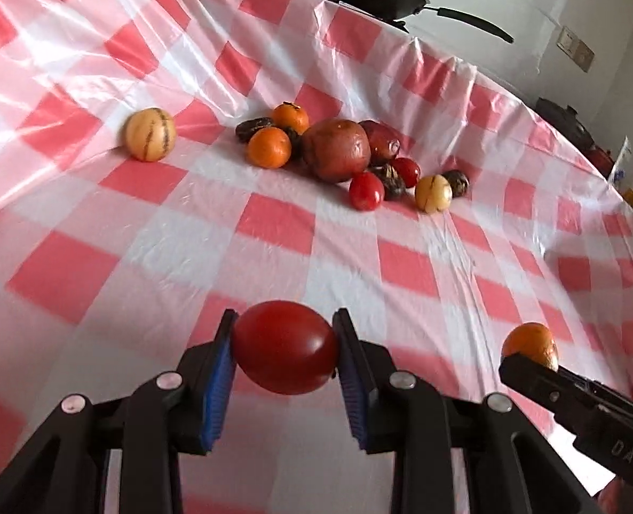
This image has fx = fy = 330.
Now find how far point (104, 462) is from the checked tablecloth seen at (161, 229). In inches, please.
approx 6.6 inches
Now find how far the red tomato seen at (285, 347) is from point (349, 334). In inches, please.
approx 0.8 inches
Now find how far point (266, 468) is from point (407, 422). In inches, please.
approx 3.6 inches
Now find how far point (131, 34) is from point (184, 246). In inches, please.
approx 8.3 inches
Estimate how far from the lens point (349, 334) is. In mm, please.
Its depth is about 106 millimeters.
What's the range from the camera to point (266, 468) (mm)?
Approximately 125 millimeters.
